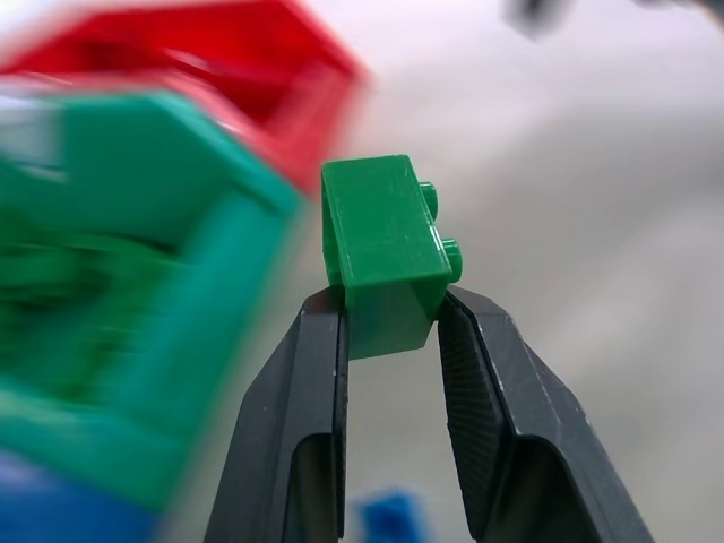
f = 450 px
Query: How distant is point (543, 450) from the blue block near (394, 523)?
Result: 2.9 in.
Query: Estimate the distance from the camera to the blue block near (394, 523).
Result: 4.6 in.
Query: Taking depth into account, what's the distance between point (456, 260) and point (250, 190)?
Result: 4.5 in.
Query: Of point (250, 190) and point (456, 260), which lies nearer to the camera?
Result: Point (456, 260).
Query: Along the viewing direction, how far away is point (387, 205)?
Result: 3.7 in.
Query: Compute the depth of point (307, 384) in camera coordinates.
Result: 2.5 in.
